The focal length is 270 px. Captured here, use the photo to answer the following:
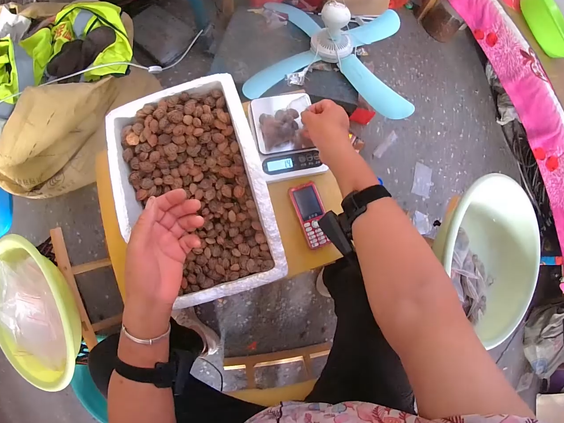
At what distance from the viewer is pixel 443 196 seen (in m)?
0.904

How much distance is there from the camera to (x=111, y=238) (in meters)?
0.464

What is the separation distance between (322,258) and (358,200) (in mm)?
220

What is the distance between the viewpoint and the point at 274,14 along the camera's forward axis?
80.6 centimetres

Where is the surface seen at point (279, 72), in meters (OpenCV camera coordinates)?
(-0.007, -0.428, 0.761)

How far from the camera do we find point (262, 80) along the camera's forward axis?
2.490 ft

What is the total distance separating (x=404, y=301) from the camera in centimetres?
26.7

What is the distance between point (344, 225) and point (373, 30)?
0.828 metres

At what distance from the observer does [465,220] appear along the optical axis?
22.81 inches

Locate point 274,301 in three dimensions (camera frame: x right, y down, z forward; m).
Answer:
(-0.022, 0.277, 0.800)

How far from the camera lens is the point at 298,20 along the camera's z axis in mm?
797

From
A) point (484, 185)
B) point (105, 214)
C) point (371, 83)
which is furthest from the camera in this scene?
point (371, 83)

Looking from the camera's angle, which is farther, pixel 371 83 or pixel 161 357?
pixel 371 83

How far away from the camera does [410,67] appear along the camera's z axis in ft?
3.171

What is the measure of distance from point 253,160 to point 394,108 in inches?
22.14

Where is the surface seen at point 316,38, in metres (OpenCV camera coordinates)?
(0.113, -0.558, 0.745)

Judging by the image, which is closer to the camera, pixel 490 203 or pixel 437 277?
pixel 437 277

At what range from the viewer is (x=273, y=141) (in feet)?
1.591

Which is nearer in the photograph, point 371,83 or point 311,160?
point 311,160

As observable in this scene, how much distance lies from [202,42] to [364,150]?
0.733m

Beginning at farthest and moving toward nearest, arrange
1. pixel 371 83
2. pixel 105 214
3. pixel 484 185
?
pixel 371 83 → pixel 484 185 → pixel 105 214

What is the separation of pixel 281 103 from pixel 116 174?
315 millimetres

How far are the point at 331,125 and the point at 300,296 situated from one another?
0.571 meters
